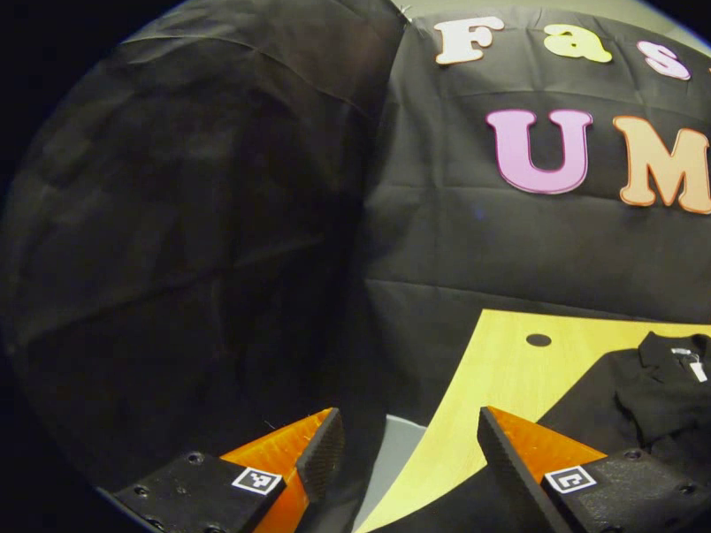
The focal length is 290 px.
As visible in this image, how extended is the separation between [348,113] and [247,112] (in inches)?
14.31

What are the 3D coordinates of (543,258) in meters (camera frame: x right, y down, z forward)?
(0.500, -0.032, 0.630)

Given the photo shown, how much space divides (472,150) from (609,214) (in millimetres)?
445

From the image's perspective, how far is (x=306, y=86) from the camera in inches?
17.41

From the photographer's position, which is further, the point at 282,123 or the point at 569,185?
the point at 569,185

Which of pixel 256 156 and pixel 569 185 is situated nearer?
pixel 256 156

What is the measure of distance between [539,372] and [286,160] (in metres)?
0.58

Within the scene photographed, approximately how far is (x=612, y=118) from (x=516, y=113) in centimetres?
29.5

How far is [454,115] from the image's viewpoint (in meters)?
0.72

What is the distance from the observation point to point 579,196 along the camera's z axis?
53.3 centimetres

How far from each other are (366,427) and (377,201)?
94.2 centimetres

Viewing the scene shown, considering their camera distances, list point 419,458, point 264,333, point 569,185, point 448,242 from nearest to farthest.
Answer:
point 419,458 → point 264,333 → point 569,185 → point 448,242

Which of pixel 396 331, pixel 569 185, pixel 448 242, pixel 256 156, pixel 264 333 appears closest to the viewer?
pixel 256 156

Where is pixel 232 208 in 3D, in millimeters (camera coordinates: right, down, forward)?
(-182, -96, 373)

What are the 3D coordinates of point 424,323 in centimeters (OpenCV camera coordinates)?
(22.8, 21.9, 89.4)

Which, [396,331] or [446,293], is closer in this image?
[446,293]

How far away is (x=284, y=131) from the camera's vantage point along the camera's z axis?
43.3cm

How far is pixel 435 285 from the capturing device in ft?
2.76

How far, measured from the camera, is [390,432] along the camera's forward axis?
995mm

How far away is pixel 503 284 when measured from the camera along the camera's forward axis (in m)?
0.71

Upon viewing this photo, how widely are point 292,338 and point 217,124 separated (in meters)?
0.46

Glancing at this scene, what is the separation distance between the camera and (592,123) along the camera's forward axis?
45.2 centimetres

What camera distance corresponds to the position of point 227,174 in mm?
350
